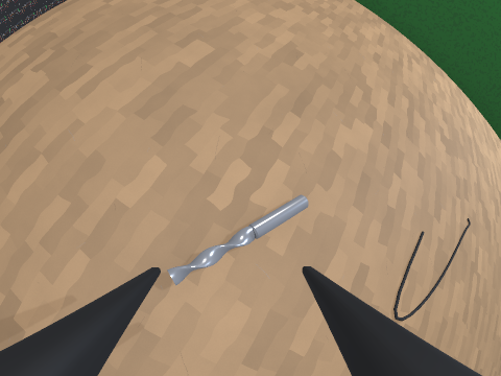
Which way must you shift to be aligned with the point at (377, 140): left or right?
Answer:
Right
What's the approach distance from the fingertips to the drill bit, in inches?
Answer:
Around 1.8 inches
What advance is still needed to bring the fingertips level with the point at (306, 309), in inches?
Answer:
Around 1.6 inches
